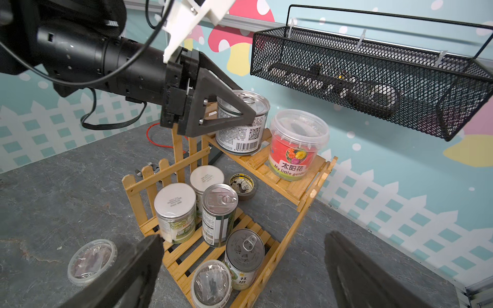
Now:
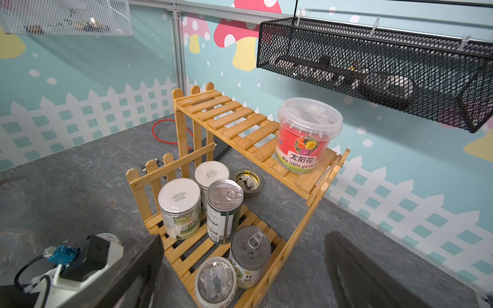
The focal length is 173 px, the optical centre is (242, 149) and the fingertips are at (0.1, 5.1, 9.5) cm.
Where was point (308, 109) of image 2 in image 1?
[298, 120]
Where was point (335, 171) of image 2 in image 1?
[323, 178]
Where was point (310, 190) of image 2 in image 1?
[300, 197]
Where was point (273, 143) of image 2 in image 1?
[266, 151]
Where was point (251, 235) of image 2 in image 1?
[246, 238]
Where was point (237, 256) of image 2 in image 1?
[232, 259]
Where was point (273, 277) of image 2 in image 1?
[267, 278]
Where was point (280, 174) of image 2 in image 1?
[272, 181]
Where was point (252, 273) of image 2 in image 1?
[247, 274]
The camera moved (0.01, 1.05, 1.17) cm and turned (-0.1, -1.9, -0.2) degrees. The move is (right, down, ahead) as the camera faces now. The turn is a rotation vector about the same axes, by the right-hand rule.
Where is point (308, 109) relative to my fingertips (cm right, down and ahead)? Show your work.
Same point in image 1: (298, 120)
Lens distortion: small, but non-square pixels can throw off triangulation
Depth by eye ≈ 20.5 cm
Right of the camera ≈ 7.8 cm
Down from the camera ≈ -4.4 cm
From the fingertips = (right, down, depth) − fingertips = (7.8, -4.4, 20.5) − (0.1, 5.1, 9.5) = (7.7, -9.5, 11.0) cm
If I closed now, would that point be between the fingertips? no
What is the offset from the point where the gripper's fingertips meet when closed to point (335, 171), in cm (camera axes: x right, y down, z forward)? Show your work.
Same point in image 1: (323, 178)
Lens distortion: small
Corrected for the turn = (323, 178) rotated by (0.1, 1.9, 0.2) degrees = (330, 178)
Disparity in y = 178 − 171 = 7 px, too small to triangulate
Depth by eye ≈ 20.8 cm
Right of the camera = (x − centre x) × depth ÷ focal length = (335 − 242) × 20.8 ÷ 173 = 11.2 cm
Down from the camera = (y − centre y) × depth ÷ focal length = (171 − 149) × 20.8 ÷ 173 = 2.6 cm
From the fingertips = (right, down, depth) − fingertips = (11.2, 2.6, 20.8) − (0.1, 5.1, 9.5) = (11.1, -2.5, 11.3) cm
If I closed now, would that point be between the fingertips? no
